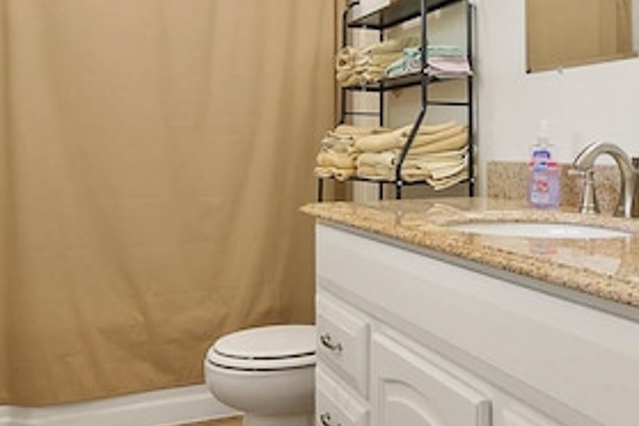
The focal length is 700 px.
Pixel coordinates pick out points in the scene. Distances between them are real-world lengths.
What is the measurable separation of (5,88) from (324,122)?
110cm

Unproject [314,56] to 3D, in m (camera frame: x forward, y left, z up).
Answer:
(2.74, 0.01, 0.62)

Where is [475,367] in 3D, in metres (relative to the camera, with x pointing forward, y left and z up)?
(1.03, -0.23, -0.23)

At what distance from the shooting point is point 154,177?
8.41 feet

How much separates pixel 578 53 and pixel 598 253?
30.4 inches

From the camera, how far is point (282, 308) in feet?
9.00

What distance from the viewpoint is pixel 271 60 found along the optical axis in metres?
2.67

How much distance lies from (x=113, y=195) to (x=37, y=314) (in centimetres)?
46

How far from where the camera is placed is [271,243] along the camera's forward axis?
8.91 feet

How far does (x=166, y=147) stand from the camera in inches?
101

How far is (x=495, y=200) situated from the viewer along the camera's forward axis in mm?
1829

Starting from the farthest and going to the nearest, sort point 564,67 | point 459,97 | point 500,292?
1. point 459,97
2. point 564,67
3. point 500,292

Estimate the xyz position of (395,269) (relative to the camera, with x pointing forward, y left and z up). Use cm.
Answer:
(128, -14, -10)

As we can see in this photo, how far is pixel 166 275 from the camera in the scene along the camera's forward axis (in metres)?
2.60

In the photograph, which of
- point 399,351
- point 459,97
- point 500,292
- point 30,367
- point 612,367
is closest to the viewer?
point 612,367

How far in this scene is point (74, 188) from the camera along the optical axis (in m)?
2.49

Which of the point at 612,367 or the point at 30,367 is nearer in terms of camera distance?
the point at 612,367

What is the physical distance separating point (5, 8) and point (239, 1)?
767 millimetres

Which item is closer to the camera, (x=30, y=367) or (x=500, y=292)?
(x=500, y=292)

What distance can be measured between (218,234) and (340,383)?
1199mm

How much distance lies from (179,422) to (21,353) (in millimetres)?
591

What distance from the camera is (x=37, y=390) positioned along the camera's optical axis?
2494 millimetres

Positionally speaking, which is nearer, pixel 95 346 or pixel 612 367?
pixel 612 367
